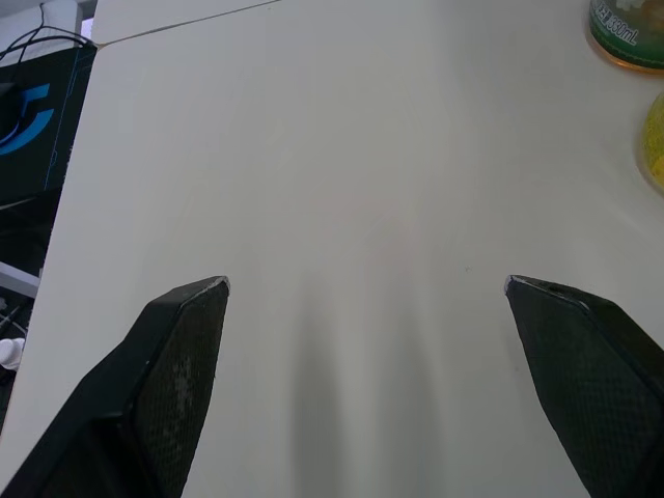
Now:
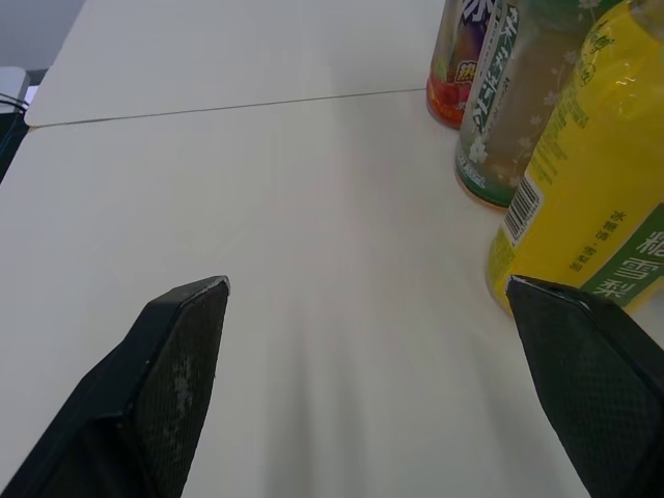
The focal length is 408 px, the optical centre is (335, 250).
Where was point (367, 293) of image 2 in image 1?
[491, 185]
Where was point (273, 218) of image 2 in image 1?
[369, 112]
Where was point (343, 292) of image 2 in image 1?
[462, 186]
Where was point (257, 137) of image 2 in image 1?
[338, 23]
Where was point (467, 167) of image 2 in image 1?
[611, 21]
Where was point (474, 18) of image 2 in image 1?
out of view
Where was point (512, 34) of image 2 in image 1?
out of view
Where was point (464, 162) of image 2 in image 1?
[606, 15]
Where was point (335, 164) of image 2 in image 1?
[434, 43]
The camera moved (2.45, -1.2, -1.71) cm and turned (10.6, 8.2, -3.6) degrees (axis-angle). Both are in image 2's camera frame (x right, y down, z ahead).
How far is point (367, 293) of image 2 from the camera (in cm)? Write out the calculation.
Same point in image 1: (491, 185)
Lens distortion: small
Corrected for the turn = (491, 185) rotated by (-10.6, -8.2, 3.6) degrees = (427, 270)
Disparity in x = 427 - 367 = 60 px
Pixels from centre = 427 - 335 = 92 px
Depth = (focal length * move right - pixels from centre * move ahead) / disparity = (408 * 2.45 - 92 * (-1.71)) / 60 = (999.6 - (-157.32)) / 60 = 1156.92 / 60 = 19.3 cm
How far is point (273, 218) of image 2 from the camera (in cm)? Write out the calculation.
Same point in image 1: (369, 112)
Lens distortion: small
Corrected for the turn = (369, 112) rotated by (-10.6, -8.2, 3.6) degrees = (316, 193)
Disparity in x = 316 - 273 = 43 px
Pixels from centre = 316 - 335 = -19 px
Depth = (focal length * move right - pixels from centre * move ahead) / disparity = (408 * 2.45 - (-19) * (-1.71)) / 43 = (999.6 - 32.49) / 43 = 967.11 / 43 = 22.5 cm
